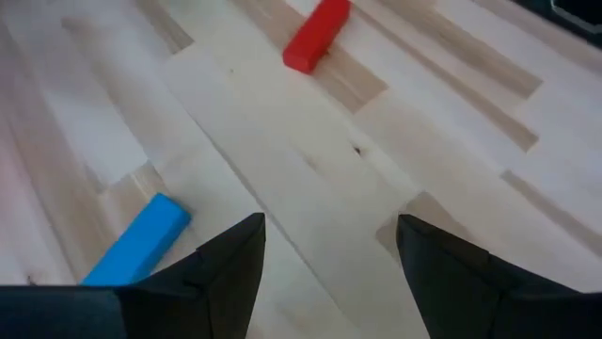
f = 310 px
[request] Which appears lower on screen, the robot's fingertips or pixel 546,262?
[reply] pixel 546,262
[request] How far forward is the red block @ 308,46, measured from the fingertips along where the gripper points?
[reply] about 16.3 centimeters
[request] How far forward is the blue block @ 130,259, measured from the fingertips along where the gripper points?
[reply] about 5.8 centimeters
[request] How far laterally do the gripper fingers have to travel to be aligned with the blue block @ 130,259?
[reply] 11.6 centimeters left
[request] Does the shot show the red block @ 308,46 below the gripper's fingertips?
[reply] no
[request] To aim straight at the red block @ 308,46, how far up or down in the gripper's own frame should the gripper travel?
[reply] 6.7 centimeters up
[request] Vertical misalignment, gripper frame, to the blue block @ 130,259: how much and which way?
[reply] 5.7 centimeters down
